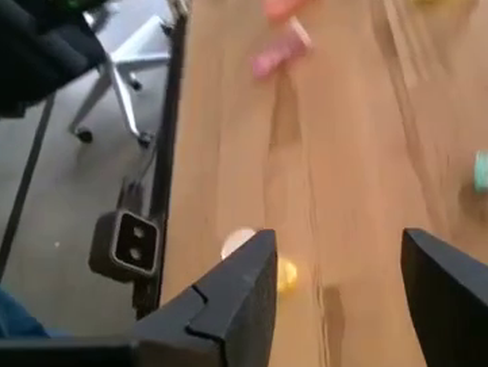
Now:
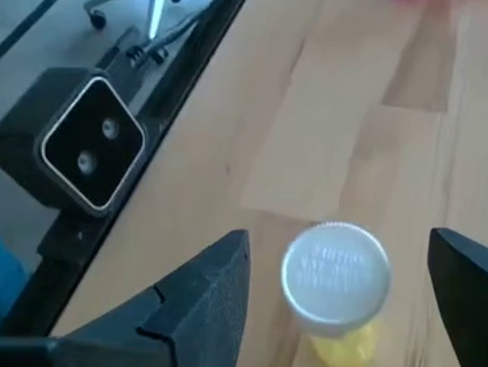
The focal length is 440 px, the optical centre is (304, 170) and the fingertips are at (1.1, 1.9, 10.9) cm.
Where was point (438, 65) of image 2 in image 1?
[292, 113]
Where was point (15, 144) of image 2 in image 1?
[103, 259]
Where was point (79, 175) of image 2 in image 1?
[134, 260]
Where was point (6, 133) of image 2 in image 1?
[96, 258]
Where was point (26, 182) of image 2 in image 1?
[112, 275]
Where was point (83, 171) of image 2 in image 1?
[135, 258]
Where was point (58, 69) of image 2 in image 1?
[105, 216]
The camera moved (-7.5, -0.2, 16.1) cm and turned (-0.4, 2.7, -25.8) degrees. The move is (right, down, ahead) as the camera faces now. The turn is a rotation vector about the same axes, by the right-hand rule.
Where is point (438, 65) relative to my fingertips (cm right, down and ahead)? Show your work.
In image 1: (292, 113)
Lens distortion: small
Without the rotation = (292, 113) rotated by (0.4, -2.7, 25.8) degrees = (299, 106)
Shift in x = 299 - 438 = -139 px
Pixels from centre = 299 - 304 = -5 px
Depth = (focal length × move right - pixels from centre × move ahead) / shift = (440 × (-7.5) - (-5) × 16.1) / (-139) = (-3300 - (-80.5)) / (-139) = -3219.5 / (-139) = 23.2 cm
Right of the camera = (x - centre x) × depth / focal length = (438 - 304) × 23.2 / 440 = 7.1 cm
Down from the camera = (y - centre y) × depth / focal length = (65 - 170) × 23.2 / 440 = -5.5 cm
From the fingertips = (right, down, depth) - fingertips = (7.1, -5.5, 23.2) - (1.1, 1.9, 10.9) = (6.0, -7.4, 12.3) cm
Between the fingers? no
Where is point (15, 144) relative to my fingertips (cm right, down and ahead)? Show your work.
In image 1: (103, 259)
Lens distortion: small
Without the rotation = (103, 259) rotated by (0.4, -2.7, 25.8) degrees = (59, 155)
Shift in x = 59 - 15 = 44 px
Pixels from centre = 59 - 304 = -245 px
Depth = (focal length × move right - pixels from centre × move ahead) / shift = (440 × (-7.5) - (-245) × 16.1) / 44 = (-3300 - (-3944.5)) / 44 = 644.5 / 44 = 14.6 cm
Right of the camera ≈ -9.8 cm
Down from the camera ≈ -0.9 cm
From the fingertips = (right, down, depth) - fingertips = (-9.8, -0.9, 14.6) - (1.1, 1.9, 10.9) = (-10.9, -2.8, 3.7) cm
Between the fingers? no
